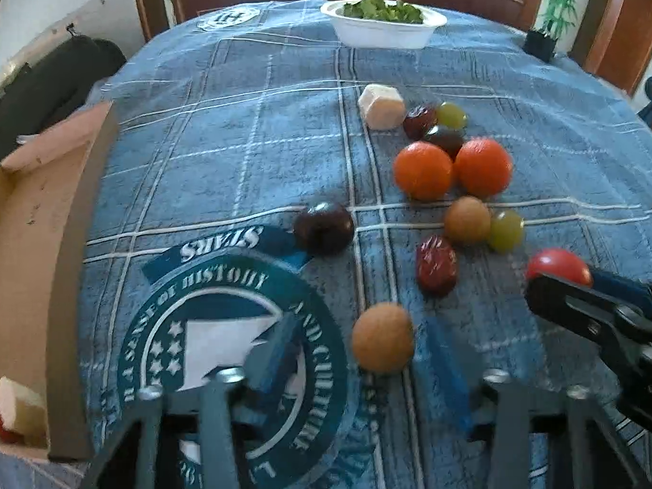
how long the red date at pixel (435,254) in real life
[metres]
about 0.029 m
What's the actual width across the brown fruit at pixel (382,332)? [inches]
about 0.9 in
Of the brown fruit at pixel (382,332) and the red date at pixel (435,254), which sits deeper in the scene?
the red date
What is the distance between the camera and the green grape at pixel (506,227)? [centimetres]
about 14.1 cm
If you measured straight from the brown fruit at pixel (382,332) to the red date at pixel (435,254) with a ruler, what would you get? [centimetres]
about 4.5 cm
